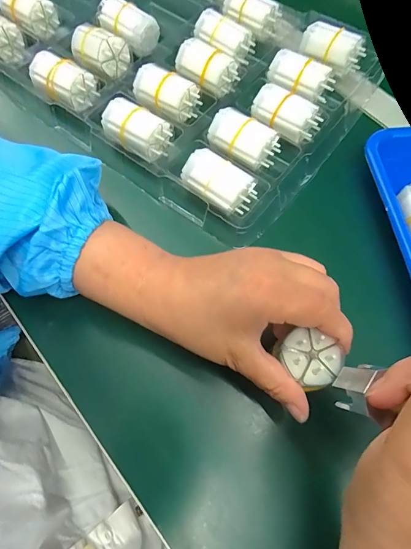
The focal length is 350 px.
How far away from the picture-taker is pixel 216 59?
13.60 inches

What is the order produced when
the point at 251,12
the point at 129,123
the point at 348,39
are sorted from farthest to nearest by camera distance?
the point at 251,12 → the point at 348,39 → the point at 129,123

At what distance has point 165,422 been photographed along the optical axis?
0.431 m

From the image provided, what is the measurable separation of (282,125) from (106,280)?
22.8cm

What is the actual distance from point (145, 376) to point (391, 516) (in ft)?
1.095

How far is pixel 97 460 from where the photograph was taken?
1.097ft

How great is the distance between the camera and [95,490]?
317 millimetres

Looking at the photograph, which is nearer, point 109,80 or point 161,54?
point 109,80

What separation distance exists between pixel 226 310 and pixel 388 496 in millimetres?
109

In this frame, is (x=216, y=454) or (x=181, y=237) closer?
(x=181, y=237)

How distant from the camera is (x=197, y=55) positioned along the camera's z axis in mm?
362

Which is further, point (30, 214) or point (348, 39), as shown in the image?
point (348, 39)

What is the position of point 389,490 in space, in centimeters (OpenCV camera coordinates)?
(7.0, 8.2, 13.2)

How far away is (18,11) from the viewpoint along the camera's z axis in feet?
1.224

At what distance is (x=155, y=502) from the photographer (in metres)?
0.402

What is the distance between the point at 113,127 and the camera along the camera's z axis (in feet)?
1.056

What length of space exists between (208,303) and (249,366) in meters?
0.049

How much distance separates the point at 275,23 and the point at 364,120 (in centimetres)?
15.3

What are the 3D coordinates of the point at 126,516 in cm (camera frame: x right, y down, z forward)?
(-7.2, 22.0, 31.3)

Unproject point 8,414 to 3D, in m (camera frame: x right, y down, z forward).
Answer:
(-0.170, 0.121, 0.299)

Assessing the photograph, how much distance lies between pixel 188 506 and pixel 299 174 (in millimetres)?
385

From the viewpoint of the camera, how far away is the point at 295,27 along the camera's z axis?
393 mm

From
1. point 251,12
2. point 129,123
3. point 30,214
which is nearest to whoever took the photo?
point 30,214
